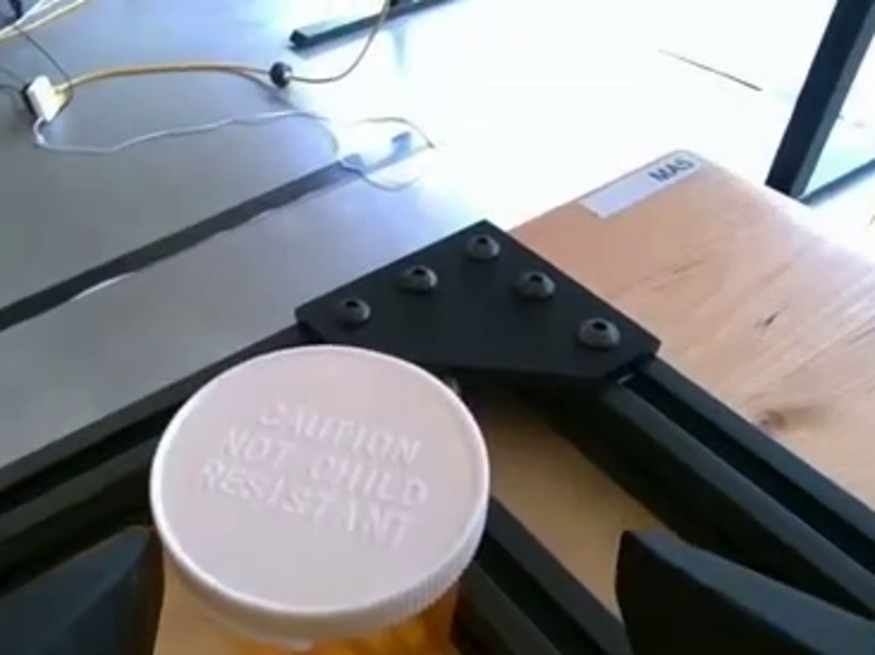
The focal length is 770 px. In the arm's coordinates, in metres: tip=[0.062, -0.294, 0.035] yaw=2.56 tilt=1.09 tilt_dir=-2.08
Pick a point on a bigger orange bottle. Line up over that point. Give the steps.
Bigger orange bottle: pixel (321, 558)
Spot straight below the gripper: (400, 551)
Offset right in the picture ≈ -0.009 m
Offset up in the picture ≈ -0.010 m
Picture right, in the arm's axes = (cos(yaw), sin(yaw)) = (cos(2.56), sin(2.56)) = (-0.836, 0.549)
Picture up, in the arm's axes = (-sin(yaw), cos(yaw)) = (-0.549, -0.836)
Move = offset right × picture right + offset up × picture up = -0.009 × (-0.836, 0.549) + (-0.010) × (-0.549, -0.836) = (0.013, 0.003) m
Goal = tip + move = (0.062, -0.294) + (0.013, 0.003) = (0.075, -0.291) m
Distance to move = √(0.013² + 0.003²) = 0.013 m
Lined up before moving (within 0.02 m)? 0.013 < 0.02, so yes
